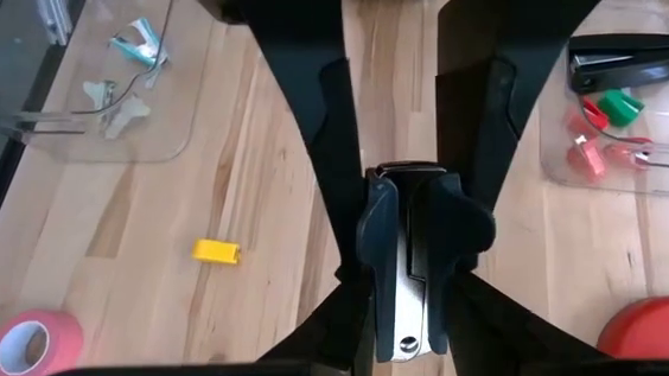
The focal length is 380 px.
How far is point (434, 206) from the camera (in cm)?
9.2
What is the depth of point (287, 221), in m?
0.37
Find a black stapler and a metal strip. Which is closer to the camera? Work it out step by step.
Black stapler: at (624, 59), depth ≈ 38.4 cm
Metal strip: at (403, 279), depth ≈ 9.8 cm
Compare the depths: 9.8 < 38.4
Closer to the camera: metal strip
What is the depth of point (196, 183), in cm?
38.8
